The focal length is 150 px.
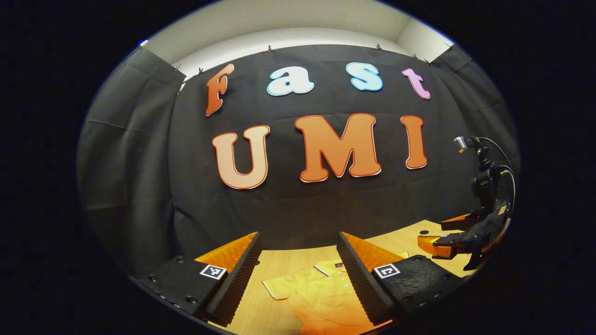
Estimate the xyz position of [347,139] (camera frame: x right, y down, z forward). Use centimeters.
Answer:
(22.8, -15.8, 64.2)

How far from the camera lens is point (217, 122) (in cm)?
68.7

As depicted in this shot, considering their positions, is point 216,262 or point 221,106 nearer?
point 216,262

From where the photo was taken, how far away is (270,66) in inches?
27.24

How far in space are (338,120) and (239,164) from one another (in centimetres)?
52.5

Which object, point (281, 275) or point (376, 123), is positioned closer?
point (281, 275)

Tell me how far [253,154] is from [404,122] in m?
0.81

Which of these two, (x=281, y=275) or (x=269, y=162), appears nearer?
(x=281, y=275)

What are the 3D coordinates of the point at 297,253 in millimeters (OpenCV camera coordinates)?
(-2, 459, 621)

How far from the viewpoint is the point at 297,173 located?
667mm

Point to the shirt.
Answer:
(321,293)

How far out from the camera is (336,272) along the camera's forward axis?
412mm

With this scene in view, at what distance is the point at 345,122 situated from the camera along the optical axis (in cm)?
63.9

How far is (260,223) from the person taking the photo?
68.3 centimetres

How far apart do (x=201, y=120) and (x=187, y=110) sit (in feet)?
0.59

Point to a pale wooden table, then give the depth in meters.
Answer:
(298, 263), 0.529 meters

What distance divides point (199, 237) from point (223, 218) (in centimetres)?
21.6

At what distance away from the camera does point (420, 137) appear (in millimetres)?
603

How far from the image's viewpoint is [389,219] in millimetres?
638
